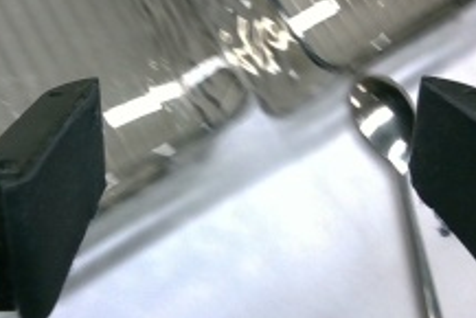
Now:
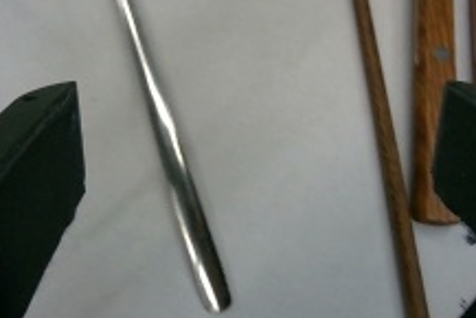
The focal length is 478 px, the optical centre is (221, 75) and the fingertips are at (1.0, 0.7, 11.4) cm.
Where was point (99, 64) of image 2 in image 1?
[385, 250]
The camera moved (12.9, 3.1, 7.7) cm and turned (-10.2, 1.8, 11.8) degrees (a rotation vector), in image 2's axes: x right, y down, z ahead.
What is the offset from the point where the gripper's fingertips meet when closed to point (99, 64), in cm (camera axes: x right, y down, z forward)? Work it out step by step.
Match in image 1: (385, 250)
Lens distortion: small
With the camera's turn undone = (385, 250) rotated by (10.2, -1.8, -11.8) degrees = (384, 125)
Disparity in x = 384 − 99 = 285 px
Pixels from centre = 384 − 221 = 163 px
Depth = (focal length × move right − pixels from centre × move ahead) ÷ disparity = (478 × 12.9 − 163 × 7.7) ÷ 285 = (6166.2 − 1255.1) ÷ 285 = 4911.1 ÷ 285 = 17.2 cm
Right of the camera = (x − centre x) × depth ÷ focal length = (99 − 221) × 17.2 ÷ 478 = -4.4 cm
Down from the camera = (y − centre y) × depth ÷ focal length = (64 − 75) × 17.2 ÷ 478 = -0.4 cm
From the fingertips = (right, down, depth) − fingertips = (-4.4, -0.4, 17.2) − (1.0, 0.7, 11.4) = (-5.4, -1.1, 5.8) cm
Between the fingers? no
